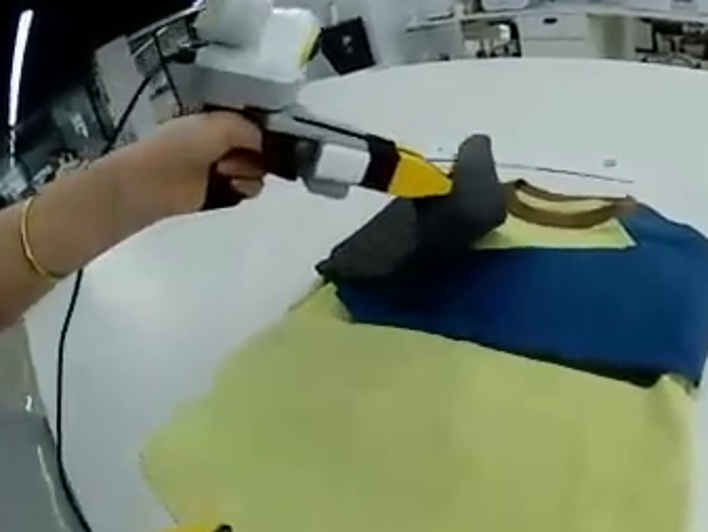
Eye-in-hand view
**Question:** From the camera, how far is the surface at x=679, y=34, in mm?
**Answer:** 2965 mm

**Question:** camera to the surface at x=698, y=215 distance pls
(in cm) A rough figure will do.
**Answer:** 32 cm

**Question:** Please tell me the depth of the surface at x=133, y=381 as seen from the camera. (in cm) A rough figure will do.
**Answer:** 42 cm

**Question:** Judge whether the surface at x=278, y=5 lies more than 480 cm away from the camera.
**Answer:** no

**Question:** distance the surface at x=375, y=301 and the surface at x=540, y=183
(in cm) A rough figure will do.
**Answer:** 23 cm

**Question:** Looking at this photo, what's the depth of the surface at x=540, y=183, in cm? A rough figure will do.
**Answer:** 44 cm

